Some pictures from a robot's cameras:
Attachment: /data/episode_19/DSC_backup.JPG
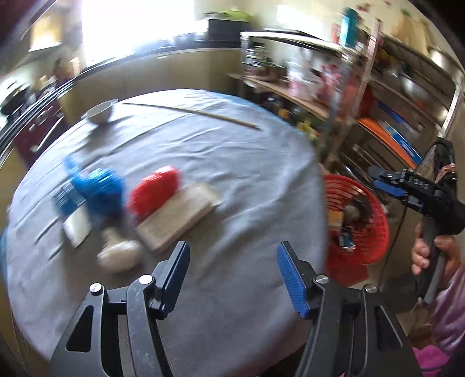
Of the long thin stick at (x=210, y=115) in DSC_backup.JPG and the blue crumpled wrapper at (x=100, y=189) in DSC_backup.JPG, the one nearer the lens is the blue crumpled wrapper.
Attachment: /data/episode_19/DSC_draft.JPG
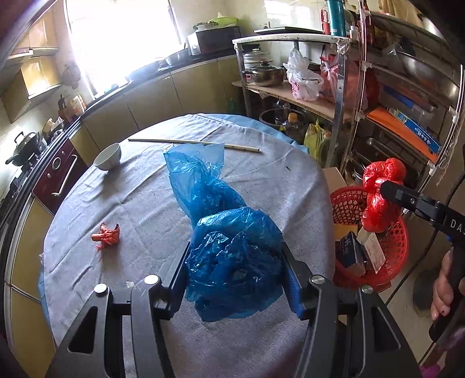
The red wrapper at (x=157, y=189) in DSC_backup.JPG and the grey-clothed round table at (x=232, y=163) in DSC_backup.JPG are 15.1 centimetres apart.
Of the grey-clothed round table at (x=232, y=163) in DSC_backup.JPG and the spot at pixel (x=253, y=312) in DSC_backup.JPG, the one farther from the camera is the grey-clothed round table at (x=232, y=163) in DSC_backup.JPG.
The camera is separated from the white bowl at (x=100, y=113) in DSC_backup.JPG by 37.5 centimetres.
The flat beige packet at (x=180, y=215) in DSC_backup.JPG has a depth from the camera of 22.4 centimetres.
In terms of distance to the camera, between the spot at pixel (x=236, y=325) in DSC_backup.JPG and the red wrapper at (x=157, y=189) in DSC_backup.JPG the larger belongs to the red wrapper at (x=157, y=189) in DSC_backup.JPG.
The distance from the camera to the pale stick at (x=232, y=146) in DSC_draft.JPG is 43.4 centimetres.
